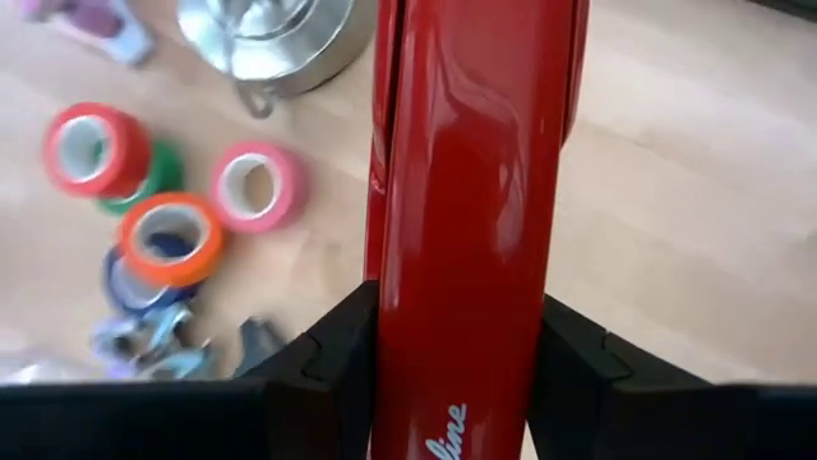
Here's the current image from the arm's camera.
Q: If this photo were mirrored horizontally, on which side of the gripper would the red roll at (97, 141) appear, right or left?
A: right
Q: When swapping the plain pink roll at (248, 155) and the red roll at (97, 141), which object travels toward the right of the frame: the plain pink roll at (248, 155) or the red roll at (97, 141)?
A: the red roll
